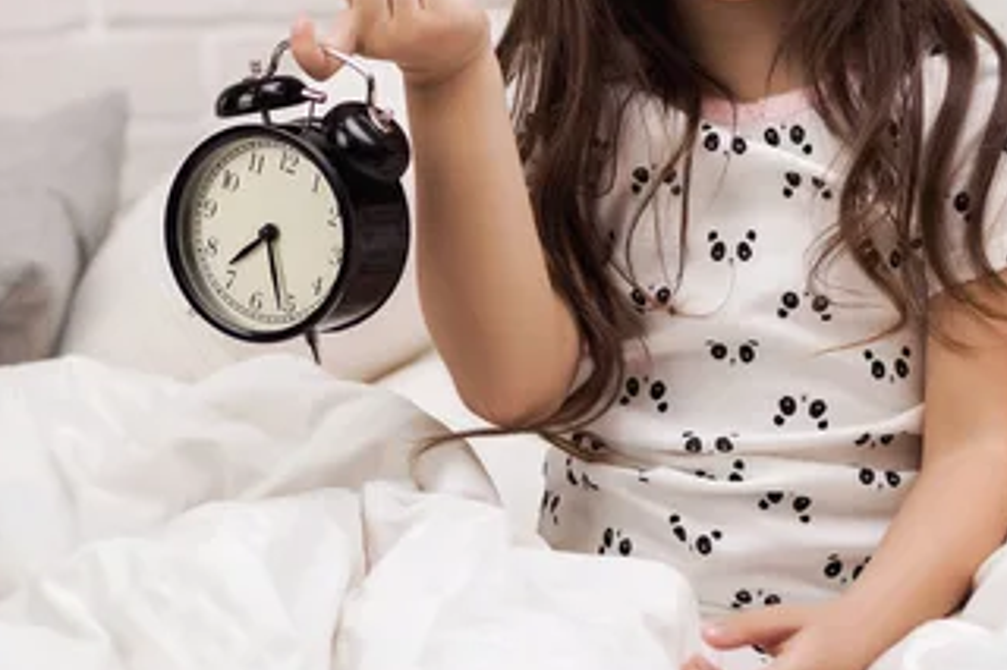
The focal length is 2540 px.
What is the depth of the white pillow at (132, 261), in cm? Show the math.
Edges: (61, 345), (430, 345)
Physical span ≈ 29.5 cm
Span in pixels = 430 − 61 = 369 px
Distance = focal length × physical span / span in pixels = 2540 × 29.5 / 369 = 203.1 cm
